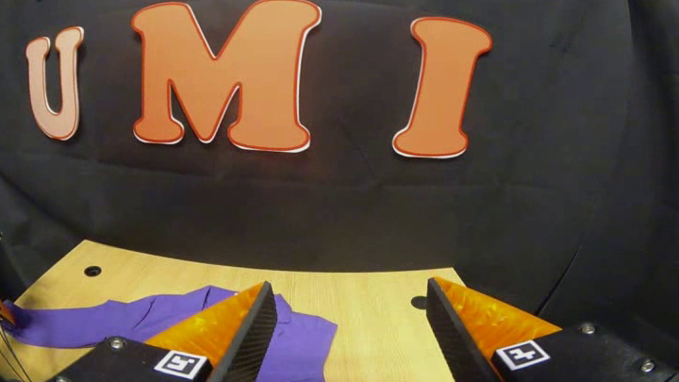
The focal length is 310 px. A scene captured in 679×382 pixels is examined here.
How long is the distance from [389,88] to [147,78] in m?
0.466

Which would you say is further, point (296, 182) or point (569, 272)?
point (569, 272)

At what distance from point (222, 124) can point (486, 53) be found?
1.751 ft

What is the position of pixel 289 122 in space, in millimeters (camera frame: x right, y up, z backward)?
(-91, 140, -525)

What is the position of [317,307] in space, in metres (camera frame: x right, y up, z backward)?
(-0.049, -0.298, -0.634)

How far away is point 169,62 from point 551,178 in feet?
2.988

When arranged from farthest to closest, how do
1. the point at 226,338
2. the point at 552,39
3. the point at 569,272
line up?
the point at 569,272 → the point at 552,39 → the point at 226,338

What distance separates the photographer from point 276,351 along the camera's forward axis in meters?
0.480

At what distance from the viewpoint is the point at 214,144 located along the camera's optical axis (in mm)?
540

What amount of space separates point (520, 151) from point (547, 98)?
15.7 cm

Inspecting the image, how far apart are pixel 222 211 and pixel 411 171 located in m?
0.420

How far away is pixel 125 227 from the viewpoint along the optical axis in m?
0.636

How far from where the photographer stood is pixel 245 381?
0.293 ft

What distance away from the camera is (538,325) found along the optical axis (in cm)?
8.7

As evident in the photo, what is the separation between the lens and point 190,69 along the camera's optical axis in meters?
0.454

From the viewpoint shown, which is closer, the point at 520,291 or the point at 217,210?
the point at 217,210

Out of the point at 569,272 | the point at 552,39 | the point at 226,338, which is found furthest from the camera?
the point at 569,272

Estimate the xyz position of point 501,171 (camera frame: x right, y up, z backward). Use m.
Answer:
(0.375, 0.044, -0.627)

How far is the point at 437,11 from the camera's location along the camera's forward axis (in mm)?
435

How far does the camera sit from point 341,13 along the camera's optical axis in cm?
43.2

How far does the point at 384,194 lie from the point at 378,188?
2.4 cm

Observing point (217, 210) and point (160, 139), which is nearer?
point (160, 139)

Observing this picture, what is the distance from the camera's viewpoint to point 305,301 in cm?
64.7
